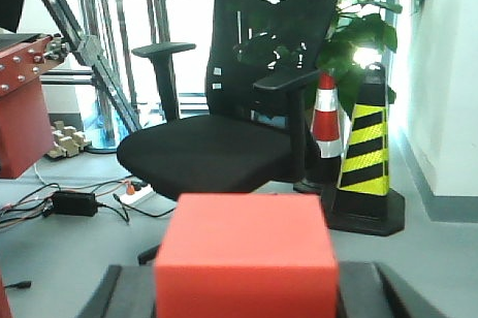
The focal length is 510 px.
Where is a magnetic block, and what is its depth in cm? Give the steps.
Location: (246, 263)
Opposite edges: (157, 301), (336, 301)
Size in pixels = 336 - 157 = 179 px
Real size ≈ 3.0 cm
Distance from the camera = focal length * real size / size in pixels = 510 * 3.0 / 179 = 8.5 cm
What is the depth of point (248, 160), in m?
1.44
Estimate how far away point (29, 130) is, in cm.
154.1
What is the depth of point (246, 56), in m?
1.69
